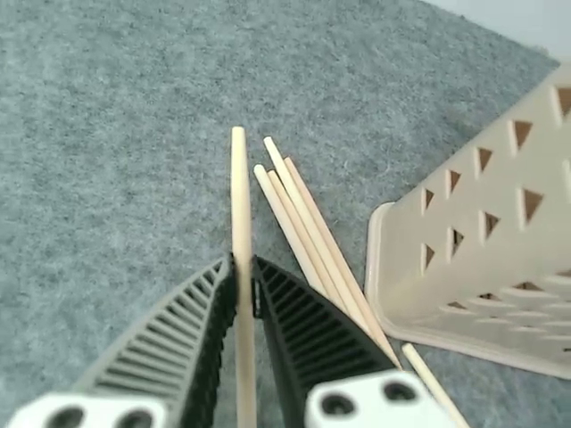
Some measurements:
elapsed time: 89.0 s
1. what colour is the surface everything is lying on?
it's a mottled grey, maybe a touch bluish.
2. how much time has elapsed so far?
89.0 s have elapsed.
3. In this picture, how far from the camera is the basket at (481, 250)? [mm]
around 124 mm
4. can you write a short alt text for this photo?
a gripper holds a thin wooden stick above a felt-like surface, with more sticks and a basket with triangular holes nearby.
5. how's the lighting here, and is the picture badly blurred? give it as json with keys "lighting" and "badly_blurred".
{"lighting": "bright and fairly even", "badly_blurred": false}
